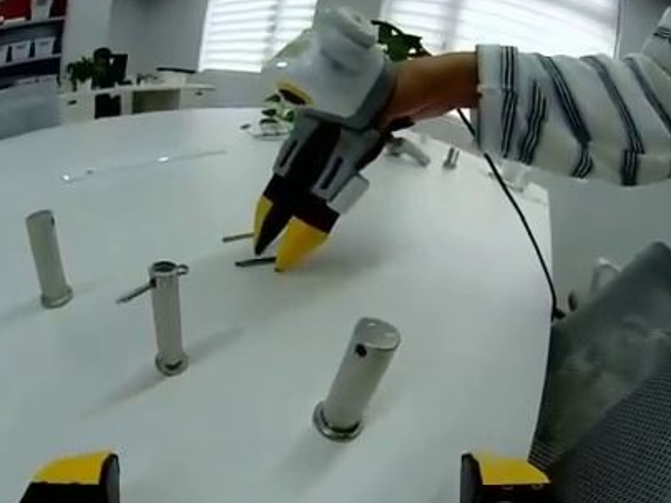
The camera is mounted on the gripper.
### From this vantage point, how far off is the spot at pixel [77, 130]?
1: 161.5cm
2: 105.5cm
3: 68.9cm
3

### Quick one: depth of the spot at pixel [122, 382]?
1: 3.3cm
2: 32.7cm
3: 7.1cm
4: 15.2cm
4

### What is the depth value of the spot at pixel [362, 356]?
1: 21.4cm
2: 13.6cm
2

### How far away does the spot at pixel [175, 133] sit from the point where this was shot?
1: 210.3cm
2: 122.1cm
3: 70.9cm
3

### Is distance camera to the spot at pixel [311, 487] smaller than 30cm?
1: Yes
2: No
1

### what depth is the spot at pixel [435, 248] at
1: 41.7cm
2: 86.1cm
1

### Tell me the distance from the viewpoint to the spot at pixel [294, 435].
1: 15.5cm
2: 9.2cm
1

